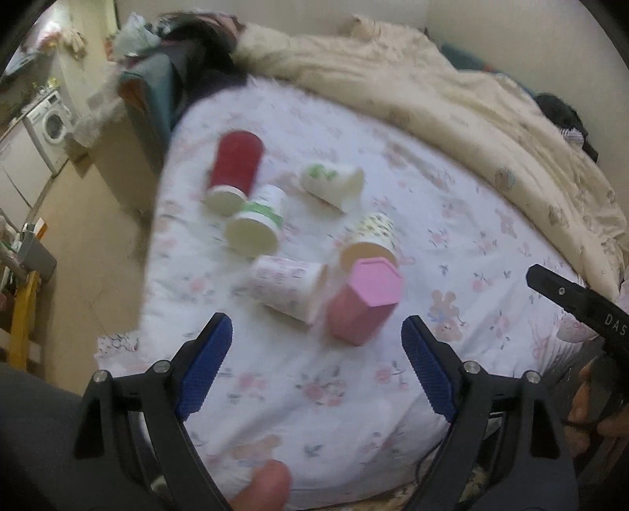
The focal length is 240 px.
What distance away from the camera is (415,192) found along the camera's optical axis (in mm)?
409

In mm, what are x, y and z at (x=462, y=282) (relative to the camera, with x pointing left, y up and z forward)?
(-214, -44, 307)

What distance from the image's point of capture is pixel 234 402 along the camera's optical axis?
19.9cm

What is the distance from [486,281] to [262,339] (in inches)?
13.04

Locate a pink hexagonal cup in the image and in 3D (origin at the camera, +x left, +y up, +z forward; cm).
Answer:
[364, 301], at (-3.9, -4.0, 19.2)

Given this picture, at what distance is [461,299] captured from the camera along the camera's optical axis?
0.956ft

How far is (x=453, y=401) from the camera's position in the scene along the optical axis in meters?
0.057

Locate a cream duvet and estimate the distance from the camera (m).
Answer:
(472,106), 0.532 m

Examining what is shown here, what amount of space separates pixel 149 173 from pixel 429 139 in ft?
2.912

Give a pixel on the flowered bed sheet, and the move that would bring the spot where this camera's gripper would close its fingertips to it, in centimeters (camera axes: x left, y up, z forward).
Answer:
(452,220), offset (-23.9, 9.0, 24.3)

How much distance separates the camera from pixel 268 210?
28.3 centimetres

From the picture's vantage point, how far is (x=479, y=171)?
1.388 ft

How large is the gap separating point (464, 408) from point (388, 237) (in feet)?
0.777

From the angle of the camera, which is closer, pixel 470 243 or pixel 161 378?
pixel 161 378

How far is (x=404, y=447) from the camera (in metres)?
0.181

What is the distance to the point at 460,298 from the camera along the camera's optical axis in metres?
0.292

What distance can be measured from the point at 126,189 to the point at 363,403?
1.027m

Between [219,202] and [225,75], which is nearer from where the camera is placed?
[219,202]

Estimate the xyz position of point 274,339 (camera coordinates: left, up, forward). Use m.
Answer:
(0.045, -0.095, 0.250)

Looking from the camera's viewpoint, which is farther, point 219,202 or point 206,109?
point 206,109
